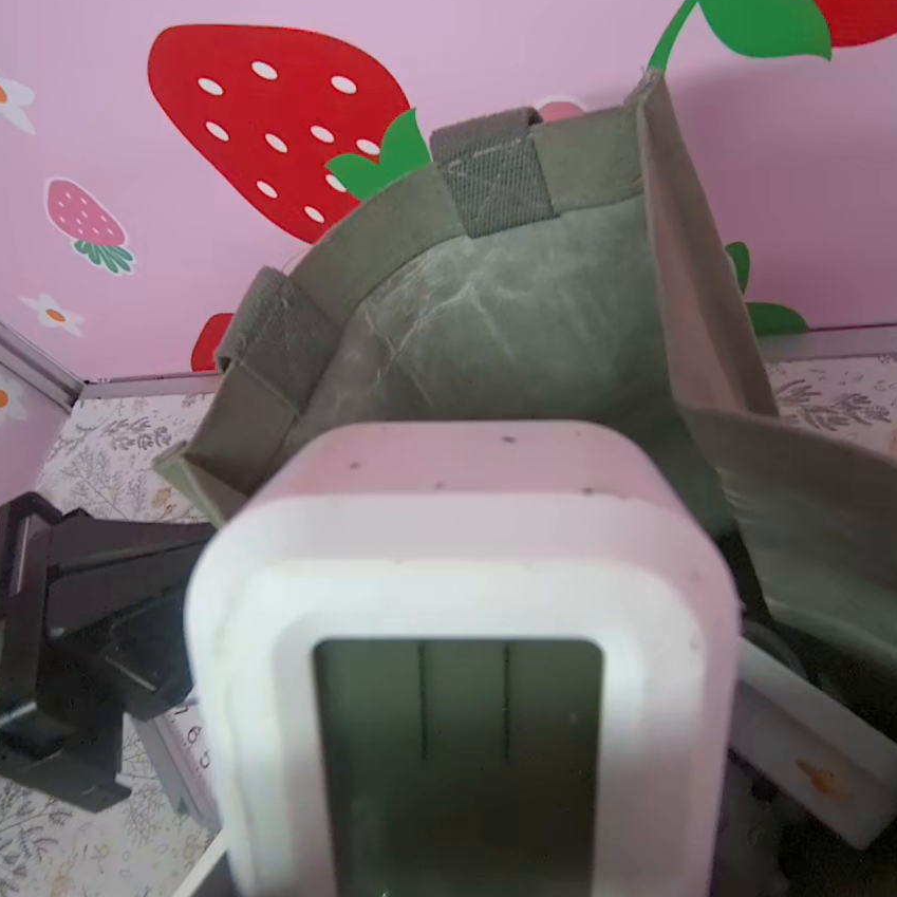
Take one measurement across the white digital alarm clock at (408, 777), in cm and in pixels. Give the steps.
Physical span ≈ 5.2 cm
Opposite edges: (215, 777), (721, 777)
Span in pixels = 721 - 215 = 506 px
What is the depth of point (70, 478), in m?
0.741
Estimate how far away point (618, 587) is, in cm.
6.5
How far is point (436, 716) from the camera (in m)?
0.071
